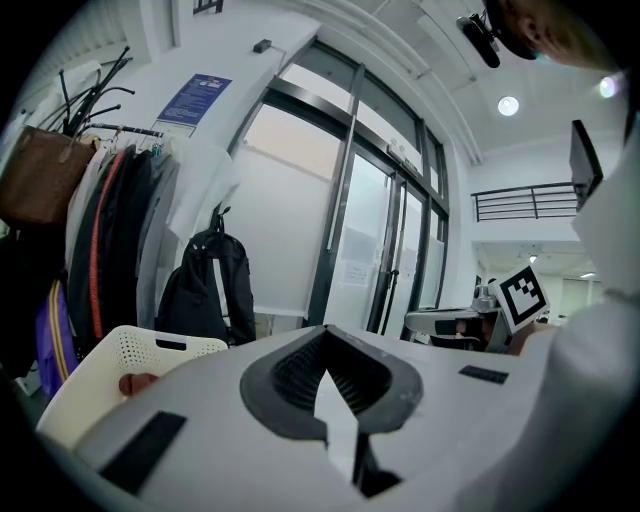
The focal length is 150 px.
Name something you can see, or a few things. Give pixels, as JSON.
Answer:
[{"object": "red towel", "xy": [134, 382]}]

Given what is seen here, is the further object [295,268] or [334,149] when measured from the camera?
[334,149]

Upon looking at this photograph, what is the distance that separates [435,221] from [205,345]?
329.5 centimetres

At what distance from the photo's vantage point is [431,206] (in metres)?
2.104

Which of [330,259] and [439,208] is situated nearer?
[330,259]

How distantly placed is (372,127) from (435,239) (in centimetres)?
209.6

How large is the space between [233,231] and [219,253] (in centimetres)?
53.0

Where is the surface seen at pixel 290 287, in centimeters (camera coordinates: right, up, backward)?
(-26.0, -28.2, -118.6)

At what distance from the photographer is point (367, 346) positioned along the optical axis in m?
0.075

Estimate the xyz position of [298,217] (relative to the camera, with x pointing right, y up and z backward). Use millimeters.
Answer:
(-196, 286, -1194)

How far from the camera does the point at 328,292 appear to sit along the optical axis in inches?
50.95

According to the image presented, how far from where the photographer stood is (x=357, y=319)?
1517 millimetres

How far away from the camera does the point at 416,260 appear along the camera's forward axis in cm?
198.6

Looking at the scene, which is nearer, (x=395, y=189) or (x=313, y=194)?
(x=313, y=194)

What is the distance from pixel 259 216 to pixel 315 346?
1.125 m

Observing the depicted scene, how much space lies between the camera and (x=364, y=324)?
5.173ft

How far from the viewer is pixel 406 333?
1.923 metres

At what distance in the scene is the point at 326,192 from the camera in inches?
51.52
